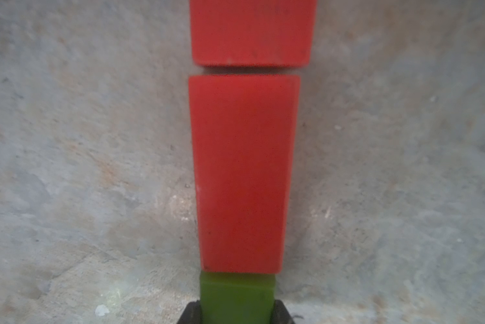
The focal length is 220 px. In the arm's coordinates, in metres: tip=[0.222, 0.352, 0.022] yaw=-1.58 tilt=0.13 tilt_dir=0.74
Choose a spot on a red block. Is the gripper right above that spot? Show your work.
Red block: pixel (242, 174)
Going straight down, the gripper lands at: (236, 308)
Gap right in the picture ≈ 0.002 m
Gap up in the picture ≈ 0.061 m
Picture right, in the arm's axes = (cos(yaw), sin(yaw)) = (cos(-1.58), sin(-1.58)) = (-0.009, -1.000)
Picture up, in the arm's axes = (-sin(yaw), cos(yaw)) = (1.000, -0.009)
Move = gap right × picture right + gap up × picture up = 0.002 × (-0.009, -1.000) + 0.061 × (1.000, -0.009) = (0.061, -0.003) m
Goal = tip + move = (0.222, 0.352) + (0.061, -0.003) = (0.283, 0.349) m
Length of the move = √(0.061² + (-0.003)²) = 0.061 m
Lined up (within 0.02 m)? 0.061 ≥ 0.02, so no
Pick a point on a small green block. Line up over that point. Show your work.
Small green block: pixel (234, 292)
Going straight down, the gripper lands at: (236, 308)
Gap right in the picture ≈ 0.000 m
Gap up in the picture ≈ 0.014 m
Picture right, in the arm's axes = (cos(yaw), sin(yaw)) = (cos(-1.58), sin(-1.58)) = (-0.009, -1.000)
Picture up, in the arm's axes = (-sin(yaw), cos(yaw)) = (1.000, -0.009)
Move = gap right × picture right + gap up × picture up = 0.000 × (-0.009, -1.000) + 0.014 × (1.000, -0.009) = (0.014, 0.000) m
Goal = tip + move = (0.222, 0.352) + (0.014, 0.000) = (0.236, 0.352) m
Length of the move = √(0.014² + 0.000²) = 0.014 m
Lined up before moving (within 0.02 m)? 0.014 < 0.02, so yes
